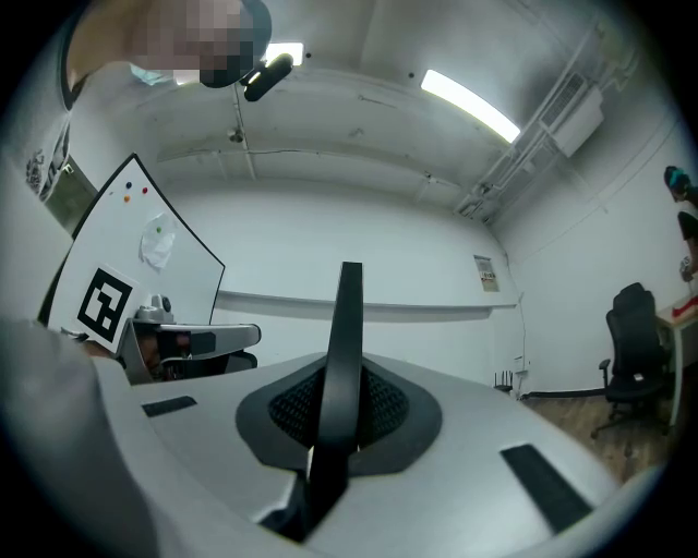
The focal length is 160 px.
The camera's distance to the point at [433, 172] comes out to 1.86 metres.
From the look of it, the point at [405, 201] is 2.15 metres from the camera.
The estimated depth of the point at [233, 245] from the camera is 1.46 metres.
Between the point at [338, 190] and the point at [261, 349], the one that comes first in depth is the point at [261, 349].
